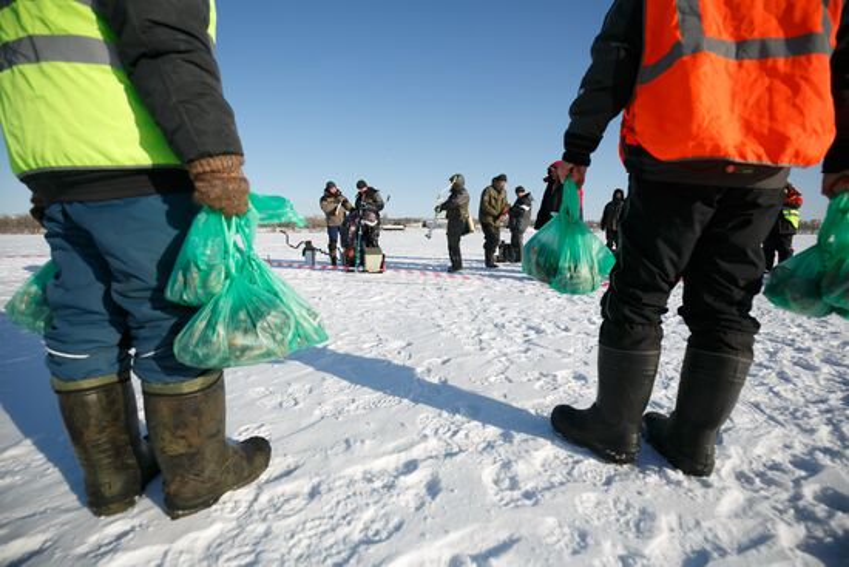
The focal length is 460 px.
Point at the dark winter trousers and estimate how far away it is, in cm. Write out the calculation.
Location: (116, 288)
Edge pixels: (110, 374), (124, 200)
Apparent size = sqrt((124 - 110)**2 + (374 - 200)**2) = 175 px
Real size ~ 49.8 cm
Distance from the camera = focal length * real size / apparent size = 460 * 49.8 / 175 = 130.9 cm
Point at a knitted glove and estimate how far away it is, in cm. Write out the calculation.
Location: (221, 184)
Edge pixels: (198, 159), (246, 212)
Apparent size = sqrt((246 - 198)**2 + (212 - 159)**2) = 72 px
Real size ~ 18.9 cm
Distance from the camera = focal length * real size / apparent size = 460 * 18.9 / 72 = 120.8 cm
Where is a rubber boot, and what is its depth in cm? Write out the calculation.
Location: (198, 445)
Edge pixels: (175, 385), (218, 498)
Apparent size = sqrt((218 - 175)**2 + (498 - 385)**2) = 121 px
Real size ~ 35.3 cm
Distance from the camera = focal length * real size / apparent size = 460 * 35.3 / 121 = 134.2 cm
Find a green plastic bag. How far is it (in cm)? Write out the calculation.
Location: (247, 312)
Edge pixels: (227, 366), (255, 218)
Apparent size = sqrt((255 - 227)**2 + (366 - 218)**2) = 151 px
Real size ~ 41.2 cm
Distance from the camera = focal length * real size / apparent size = 460 * 41.2 / 151 = 125.5 cm
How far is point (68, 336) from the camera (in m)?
1.32
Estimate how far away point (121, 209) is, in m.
1.25
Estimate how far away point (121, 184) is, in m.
1.24
